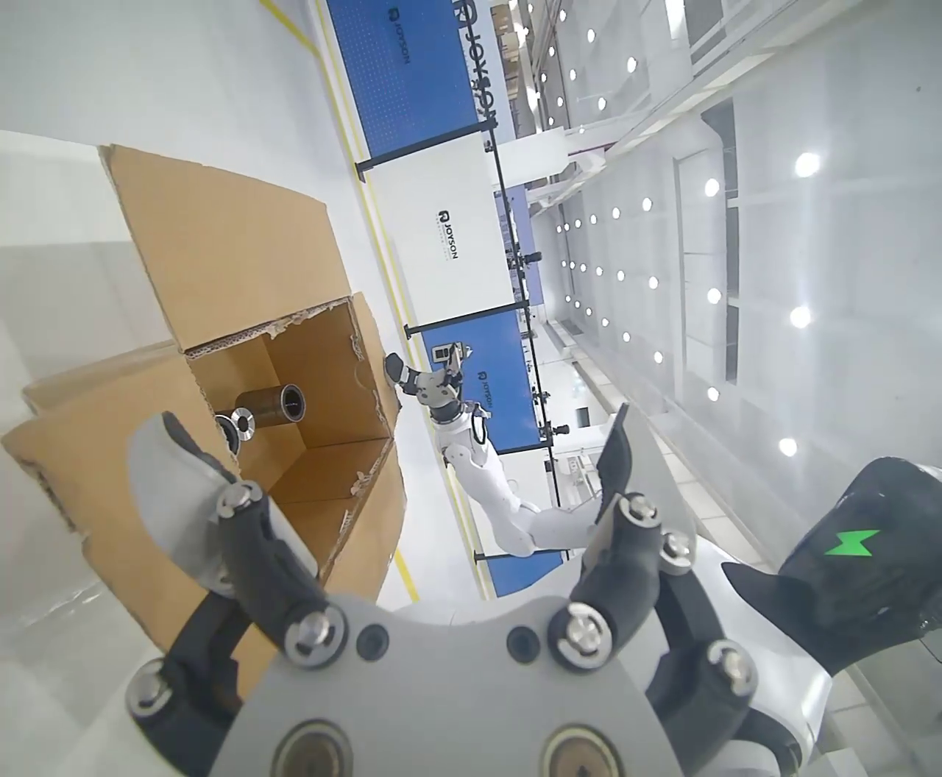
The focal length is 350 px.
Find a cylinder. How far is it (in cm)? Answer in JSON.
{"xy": [273, 405], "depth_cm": 43.7}
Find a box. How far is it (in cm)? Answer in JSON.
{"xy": [243, 265], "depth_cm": 26.8}
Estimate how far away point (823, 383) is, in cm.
365.5
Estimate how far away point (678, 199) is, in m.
5.071
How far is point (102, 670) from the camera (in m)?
0.245
